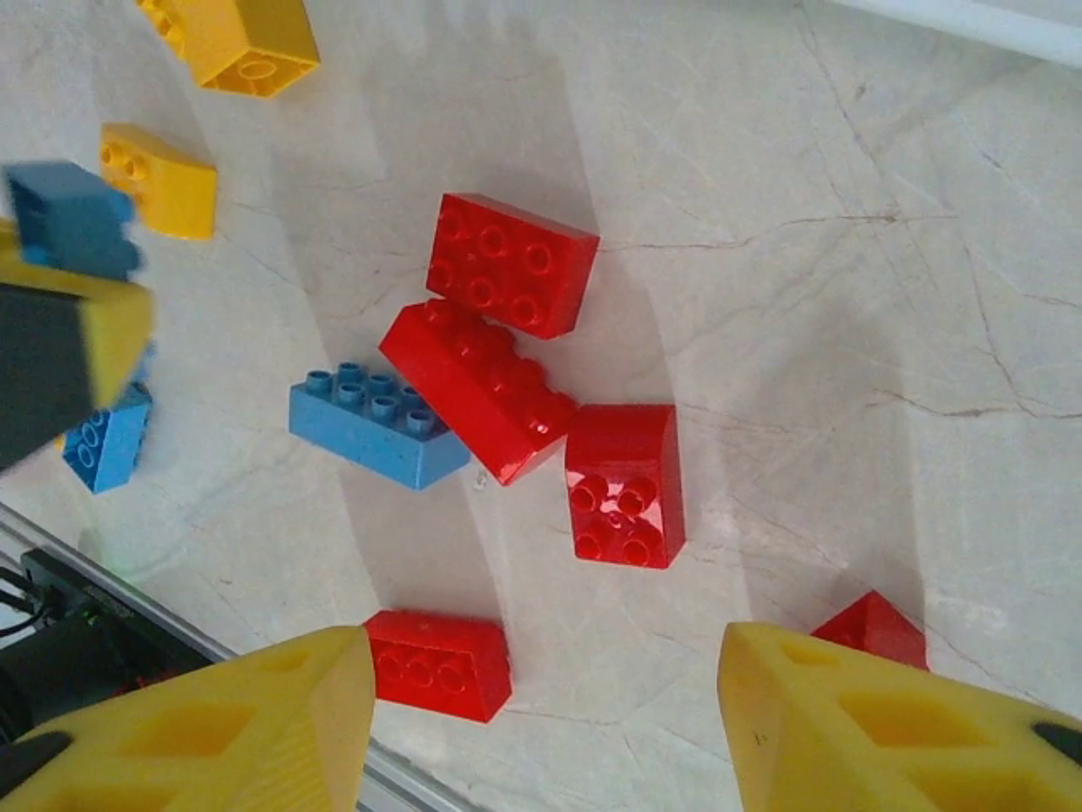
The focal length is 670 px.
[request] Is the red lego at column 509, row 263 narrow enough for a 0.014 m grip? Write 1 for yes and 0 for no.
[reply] 0
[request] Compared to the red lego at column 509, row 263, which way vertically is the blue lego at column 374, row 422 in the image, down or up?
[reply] down
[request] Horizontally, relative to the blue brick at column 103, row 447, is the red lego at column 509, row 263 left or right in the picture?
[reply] right
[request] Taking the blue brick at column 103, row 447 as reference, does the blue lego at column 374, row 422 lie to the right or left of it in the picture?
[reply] right
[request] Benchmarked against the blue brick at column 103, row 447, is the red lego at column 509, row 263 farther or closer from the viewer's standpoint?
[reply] closer
